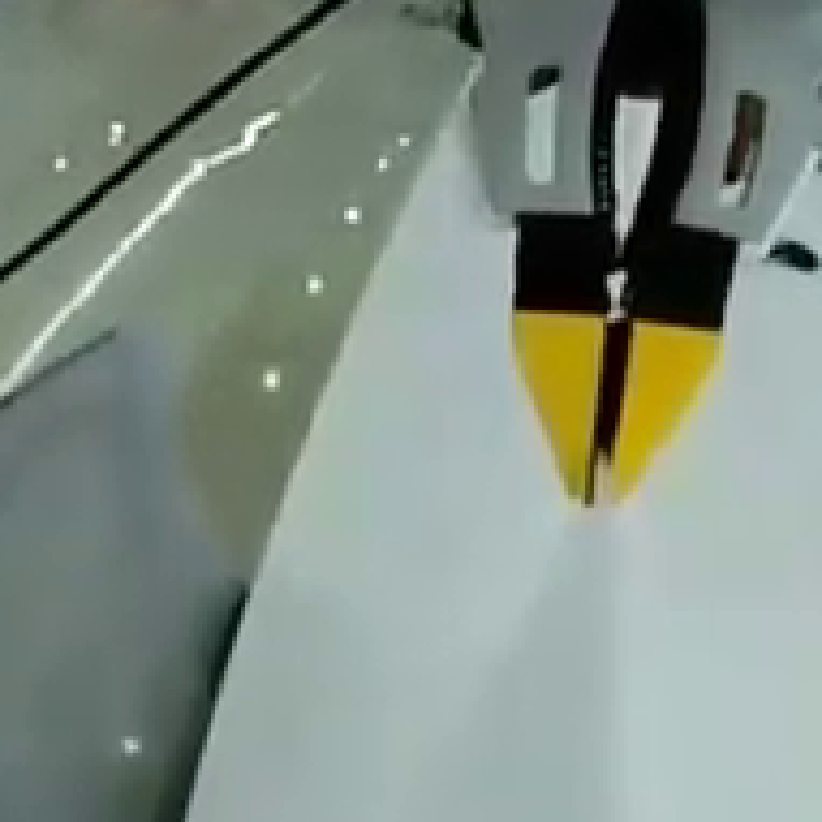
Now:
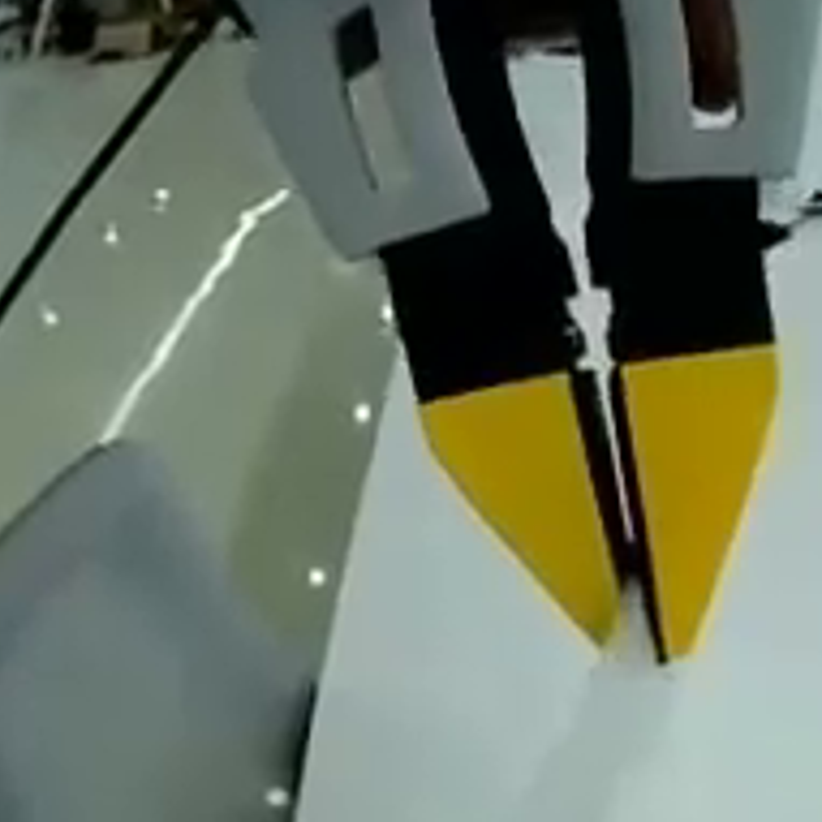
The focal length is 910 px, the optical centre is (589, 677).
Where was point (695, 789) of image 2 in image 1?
[576, 735]
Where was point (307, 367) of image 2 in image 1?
[248, 315]
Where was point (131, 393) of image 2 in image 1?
[55, 320]
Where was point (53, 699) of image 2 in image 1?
[28, 554]
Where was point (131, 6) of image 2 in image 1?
out of view
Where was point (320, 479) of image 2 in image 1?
[229, 434]
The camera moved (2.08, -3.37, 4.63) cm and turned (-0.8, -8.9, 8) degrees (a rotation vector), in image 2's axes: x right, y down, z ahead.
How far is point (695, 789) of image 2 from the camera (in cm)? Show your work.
In image 1: (576, 735)
Lens distortion: small
Without the rotation = (576, 735) rotated by (0.8, 8.9, -8) degrees = (725, 714)
Disparity in y = 714 - 789 = -75 px
Pixels from centre = 714 - 677 = 37 px
Depth = (focal length × move down - pixels from centre × move ahead) / disparity = (910 × (-3.37) - 37 × 4.63) / (-75) = (-3066.7 - 171.31) / (-75) = -3238.01 / (-75) = 43.2 cm
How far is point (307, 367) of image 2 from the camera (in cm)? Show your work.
In image 1: (248, 315)
Lens distortion: too large to triangulate
Depth ≈ 227.0 cm
